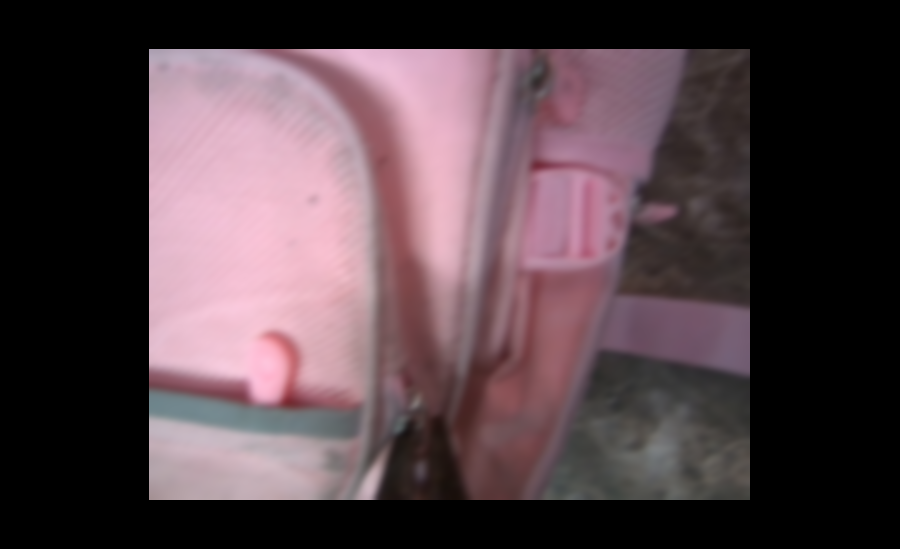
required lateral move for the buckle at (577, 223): right
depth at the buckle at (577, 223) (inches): 3.0
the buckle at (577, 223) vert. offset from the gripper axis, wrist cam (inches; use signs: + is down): -2.7
